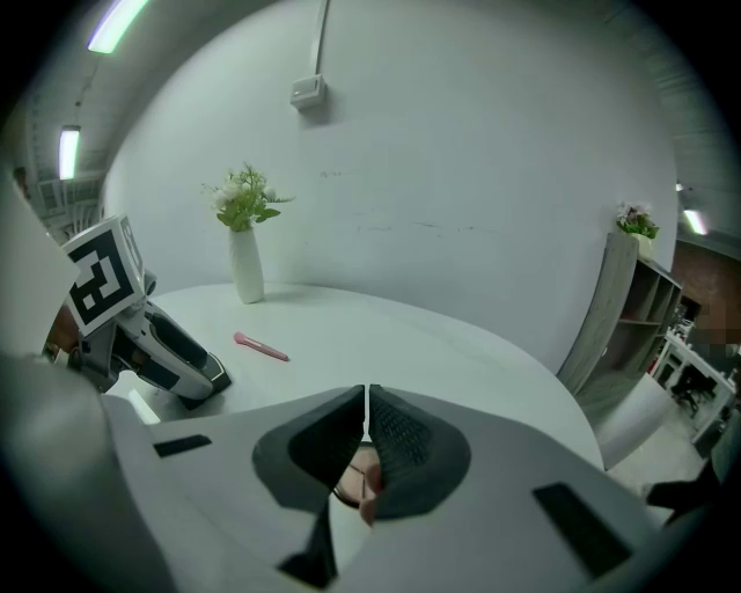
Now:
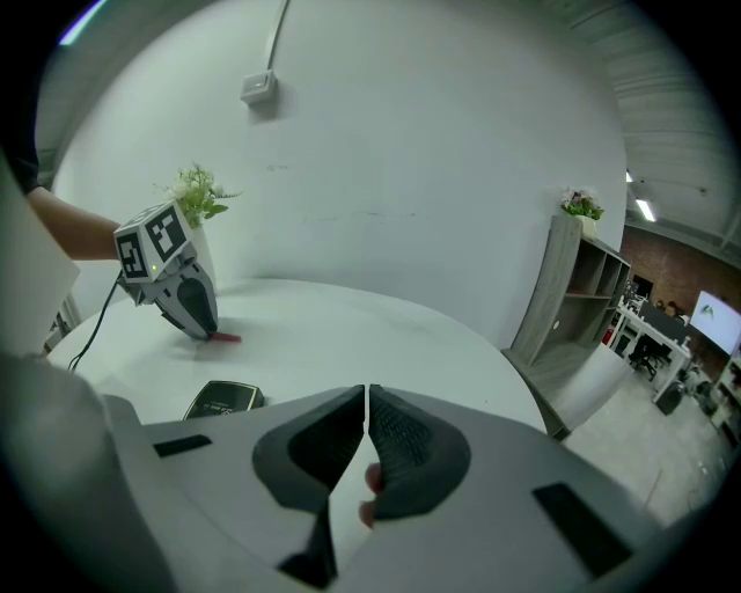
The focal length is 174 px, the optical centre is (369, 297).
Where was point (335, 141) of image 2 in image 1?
[390, 149]
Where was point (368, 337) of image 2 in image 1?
[431, 362]
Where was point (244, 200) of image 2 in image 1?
[297, 206]
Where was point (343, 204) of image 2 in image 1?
[398, 214]
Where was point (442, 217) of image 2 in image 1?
[501, 231]
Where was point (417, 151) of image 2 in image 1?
[475, 160]
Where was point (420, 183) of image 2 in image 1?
[479, 194]
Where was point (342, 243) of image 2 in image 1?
[395, 254]
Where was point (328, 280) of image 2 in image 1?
[377, 292]
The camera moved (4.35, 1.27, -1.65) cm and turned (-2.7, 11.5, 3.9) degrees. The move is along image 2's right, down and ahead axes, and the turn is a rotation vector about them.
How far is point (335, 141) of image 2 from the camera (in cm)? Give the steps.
Match in image 1: (390, 149)
Lens distortion: too large to triangulate
Depth ≈ 35.8 cm
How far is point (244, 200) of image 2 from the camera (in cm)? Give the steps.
Match in image 1: (297, 206)
Lens distortion: too large to triangulate
Depth ≈ 40.1 cm
